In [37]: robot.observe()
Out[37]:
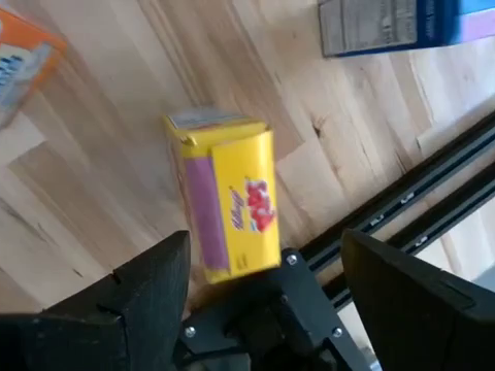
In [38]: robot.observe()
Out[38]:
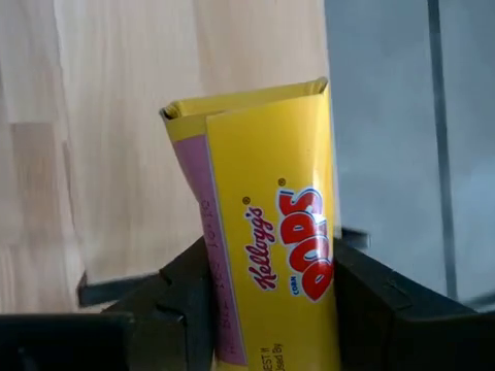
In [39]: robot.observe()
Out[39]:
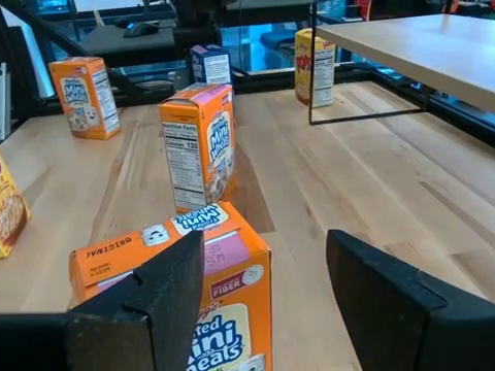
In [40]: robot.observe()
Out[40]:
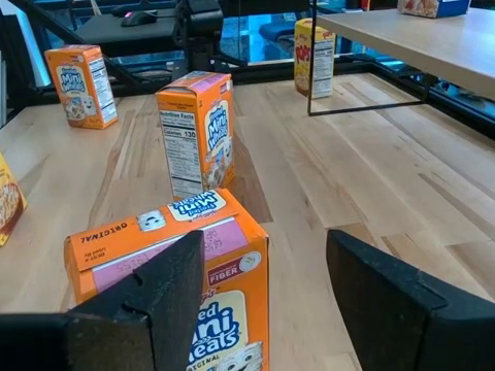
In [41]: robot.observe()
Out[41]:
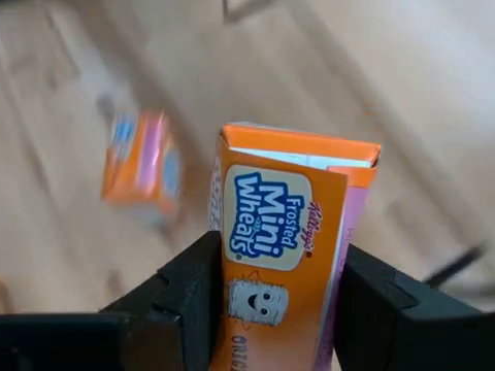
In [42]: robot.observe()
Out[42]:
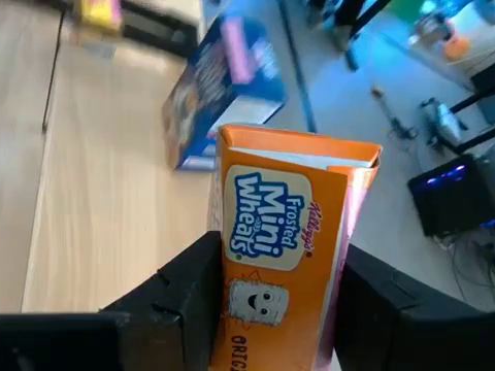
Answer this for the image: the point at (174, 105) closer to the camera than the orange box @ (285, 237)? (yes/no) no
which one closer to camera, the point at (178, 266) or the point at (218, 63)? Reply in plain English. The point at (178, 266), it seems.
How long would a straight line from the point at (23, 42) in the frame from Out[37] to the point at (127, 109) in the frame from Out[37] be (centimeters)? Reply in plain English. That's roughly 9.5 centimetres.
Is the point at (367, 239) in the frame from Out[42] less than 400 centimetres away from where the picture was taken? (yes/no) yes
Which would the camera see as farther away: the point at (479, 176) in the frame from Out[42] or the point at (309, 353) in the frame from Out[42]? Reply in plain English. Looks like the point at (479, 176) in the frame from Out[42].
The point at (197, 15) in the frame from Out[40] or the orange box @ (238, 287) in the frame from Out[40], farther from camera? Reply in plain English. It's the point at (197, 15) in the frame from Out[40].
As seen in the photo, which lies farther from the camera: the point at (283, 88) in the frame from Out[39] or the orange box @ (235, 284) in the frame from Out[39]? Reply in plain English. the point at (283, 88) in the frame from Out[39]
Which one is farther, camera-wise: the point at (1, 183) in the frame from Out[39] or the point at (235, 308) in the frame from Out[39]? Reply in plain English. The point at (1, 183) in the frame from Out[39] lies farther out.
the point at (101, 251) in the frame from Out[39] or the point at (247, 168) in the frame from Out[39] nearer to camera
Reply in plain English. That's the point at (101, 251) in the frame from Out[39].
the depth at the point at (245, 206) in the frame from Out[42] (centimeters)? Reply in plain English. 7.7 centimetres.
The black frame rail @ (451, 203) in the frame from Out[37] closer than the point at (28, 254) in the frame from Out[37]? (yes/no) no
